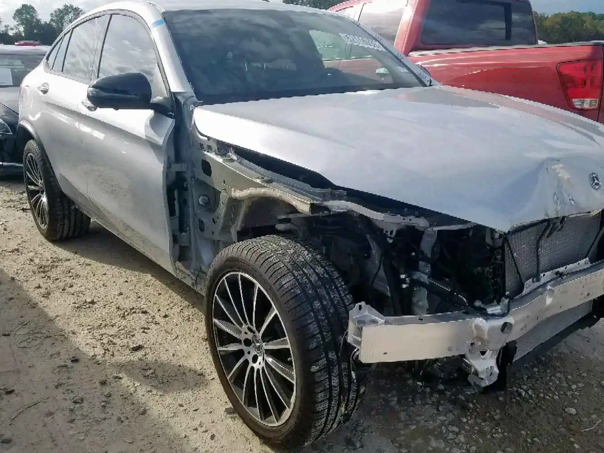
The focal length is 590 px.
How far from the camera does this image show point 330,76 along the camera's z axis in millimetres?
3428

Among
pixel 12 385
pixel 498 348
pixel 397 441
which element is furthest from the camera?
pixel 12 385

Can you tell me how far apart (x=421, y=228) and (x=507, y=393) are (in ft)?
4.27

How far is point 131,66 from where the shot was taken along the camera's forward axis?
3.53 m

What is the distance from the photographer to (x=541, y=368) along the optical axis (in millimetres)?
3124

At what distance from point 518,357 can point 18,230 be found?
4.76 meters

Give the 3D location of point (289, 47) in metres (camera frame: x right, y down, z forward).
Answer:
(-0.07, -1.06, 3.49)

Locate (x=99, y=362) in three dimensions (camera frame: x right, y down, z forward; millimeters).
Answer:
(-1119, 751, 3317)

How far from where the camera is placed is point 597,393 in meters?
2.90

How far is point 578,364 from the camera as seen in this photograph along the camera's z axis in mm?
3143

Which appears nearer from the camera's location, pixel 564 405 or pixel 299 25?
pixel 564 405

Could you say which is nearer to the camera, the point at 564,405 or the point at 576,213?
the point at 576,213

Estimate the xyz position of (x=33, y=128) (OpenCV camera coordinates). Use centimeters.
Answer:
(-217, -79, 487)

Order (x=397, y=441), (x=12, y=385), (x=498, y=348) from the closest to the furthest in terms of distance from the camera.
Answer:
1. (x=498, y=348)
2. (x=397, y=441)
3. (x=12, y=385)

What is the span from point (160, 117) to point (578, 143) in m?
2.02

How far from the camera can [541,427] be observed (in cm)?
267

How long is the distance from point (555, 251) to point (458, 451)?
96 cm

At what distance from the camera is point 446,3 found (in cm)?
630

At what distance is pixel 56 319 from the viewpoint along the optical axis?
150 inches

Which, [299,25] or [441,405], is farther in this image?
[299,25]

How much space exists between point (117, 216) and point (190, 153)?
3.23ft

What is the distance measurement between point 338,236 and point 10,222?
4476mm

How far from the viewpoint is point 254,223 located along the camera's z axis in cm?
285
